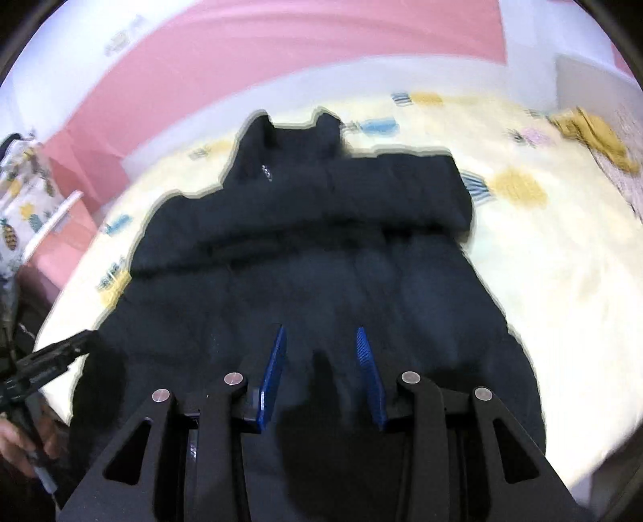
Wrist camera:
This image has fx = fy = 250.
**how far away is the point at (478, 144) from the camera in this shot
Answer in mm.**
427 millimetres

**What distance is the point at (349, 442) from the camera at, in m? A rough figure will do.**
0.13 metres

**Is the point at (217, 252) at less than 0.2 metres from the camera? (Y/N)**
N

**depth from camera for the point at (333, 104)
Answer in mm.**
721 millimetres

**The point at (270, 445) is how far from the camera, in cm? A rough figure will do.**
13 centimetres

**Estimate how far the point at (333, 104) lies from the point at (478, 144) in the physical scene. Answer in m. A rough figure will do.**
0.52 metres

